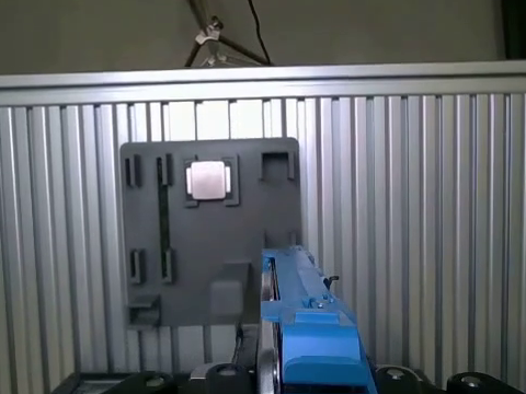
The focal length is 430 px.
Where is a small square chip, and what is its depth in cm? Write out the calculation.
Location: (208, 178)
Edge pixels: (185, 181), (230, 181)
Size in pixels = 230 - 185 = 45 px
Real size ~ 5.1 cm
Distance = focal length * real size / size in pixels = 430 * 5.1 / 45 = 48.7 cm
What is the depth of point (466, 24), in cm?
126.2
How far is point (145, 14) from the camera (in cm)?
127.3
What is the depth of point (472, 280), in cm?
50.9
